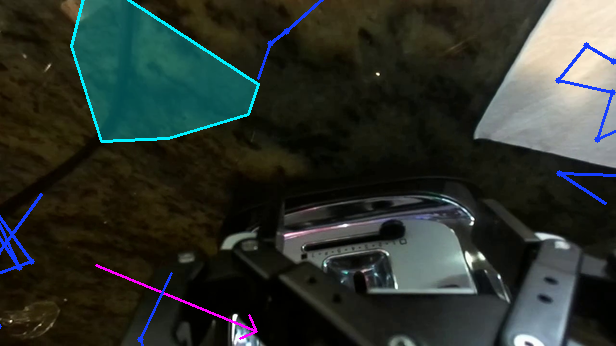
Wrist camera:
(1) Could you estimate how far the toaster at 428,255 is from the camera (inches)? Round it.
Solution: about 7 in
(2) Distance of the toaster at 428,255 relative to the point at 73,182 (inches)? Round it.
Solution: about 9 in
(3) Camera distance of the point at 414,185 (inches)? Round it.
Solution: about 8 in
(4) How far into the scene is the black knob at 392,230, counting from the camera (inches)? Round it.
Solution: about 7 in
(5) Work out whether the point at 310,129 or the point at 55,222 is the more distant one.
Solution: the point at 55,222
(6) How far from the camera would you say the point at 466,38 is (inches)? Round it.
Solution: about 7 in
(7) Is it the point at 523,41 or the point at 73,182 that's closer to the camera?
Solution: the point at 523,41
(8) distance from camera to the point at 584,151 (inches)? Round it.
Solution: about 9 in
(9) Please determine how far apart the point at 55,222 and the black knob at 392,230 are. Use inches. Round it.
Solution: about 9 in
